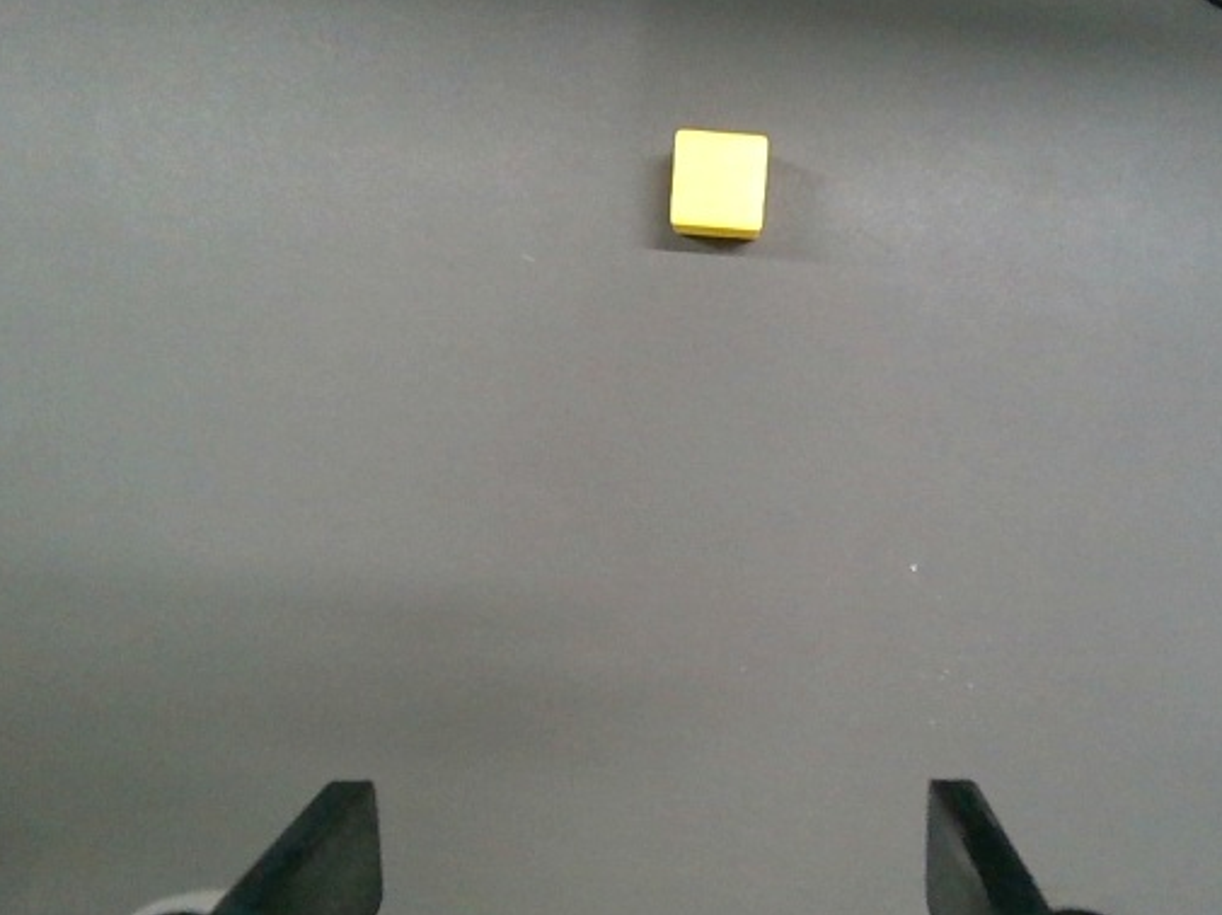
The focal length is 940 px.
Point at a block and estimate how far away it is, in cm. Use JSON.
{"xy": [719, 182], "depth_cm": 50.2}
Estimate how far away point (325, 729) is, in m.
0.61
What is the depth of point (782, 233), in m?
0.55
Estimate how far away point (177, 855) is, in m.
0.63
